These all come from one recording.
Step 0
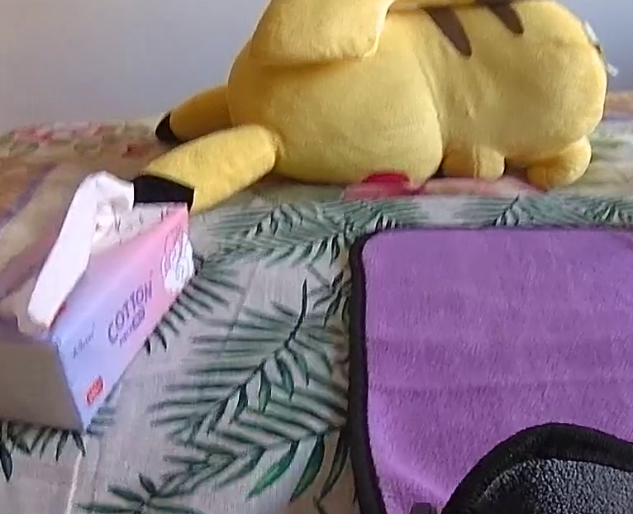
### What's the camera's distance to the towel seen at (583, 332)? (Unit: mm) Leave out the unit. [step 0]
304

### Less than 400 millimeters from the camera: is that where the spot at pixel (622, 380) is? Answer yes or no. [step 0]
yes

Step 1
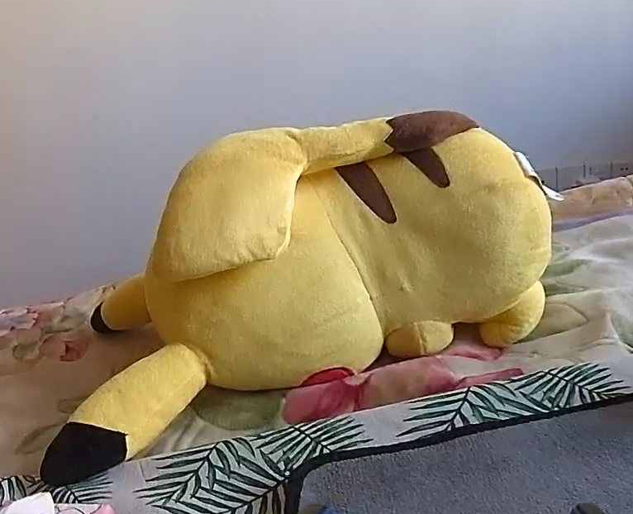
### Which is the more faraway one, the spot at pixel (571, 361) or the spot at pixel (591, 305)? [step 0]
spot at pixel (591, 305)

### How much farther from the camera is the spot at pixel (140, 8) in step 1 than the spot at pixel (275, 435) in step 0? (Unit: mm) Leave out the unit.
1096

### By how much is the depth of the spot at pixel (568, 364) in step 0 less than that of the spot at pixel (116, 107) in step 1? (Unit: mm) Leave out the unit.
1153

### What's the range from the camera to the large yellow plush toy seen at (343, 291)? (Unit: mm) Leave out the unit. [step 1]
509

